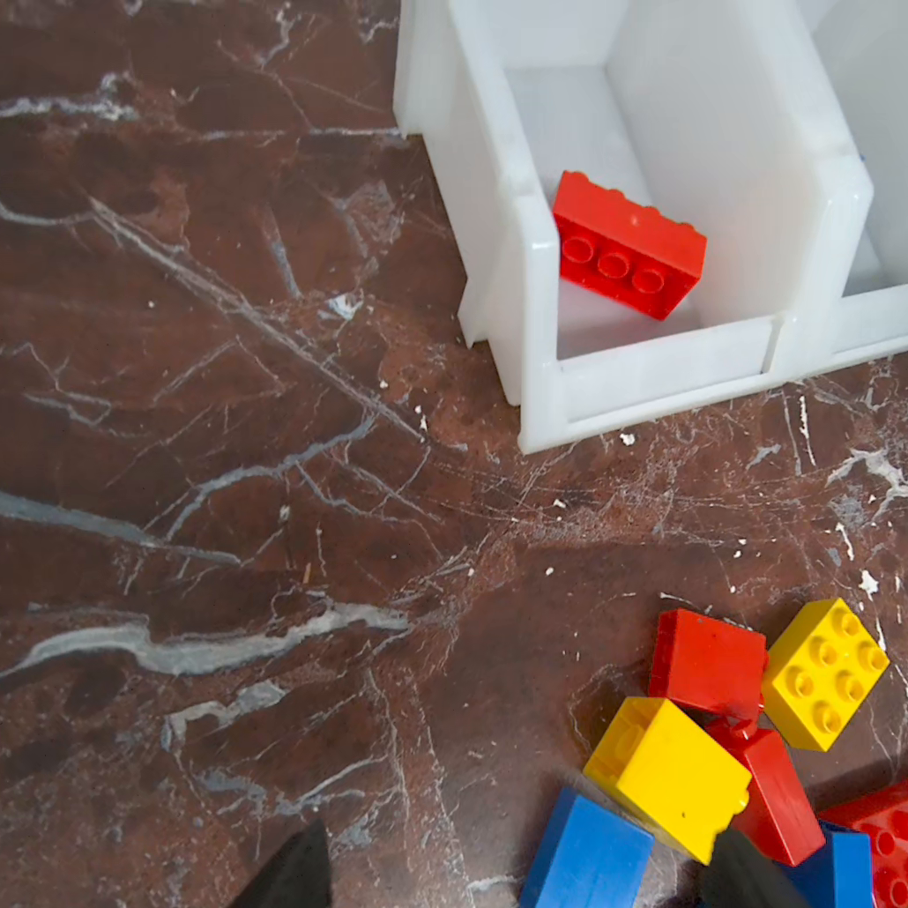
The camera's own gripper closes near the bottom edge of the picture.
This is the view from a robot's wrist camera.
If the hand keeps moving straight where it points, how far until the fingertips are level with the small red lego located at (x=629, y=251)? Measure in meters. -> Approx. 0.192 m
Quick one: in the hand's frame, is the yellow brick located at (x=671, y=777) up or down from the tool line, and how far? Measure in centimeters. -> 6.7 cm down
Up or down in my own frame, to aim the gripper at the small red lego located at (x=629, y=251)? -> Up
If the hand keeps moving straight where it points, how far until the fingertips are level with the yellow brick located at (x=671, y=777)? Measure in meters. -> Approx. 0.077 m
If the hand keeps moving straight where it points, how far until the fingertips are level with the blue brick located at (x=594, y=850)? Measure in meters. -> Approx. 0.070 m
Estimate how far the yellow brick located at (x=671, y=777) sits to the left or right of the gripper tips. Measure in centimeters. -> 5.1 cm right
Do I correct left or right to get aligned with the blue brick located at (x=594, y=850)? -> Right
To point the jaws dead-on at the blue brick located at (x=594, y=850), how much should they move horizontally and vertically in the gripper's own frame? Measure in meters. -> 0.027 m right; 0.091 m down
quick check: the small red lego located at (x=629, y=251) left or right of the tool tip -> Right
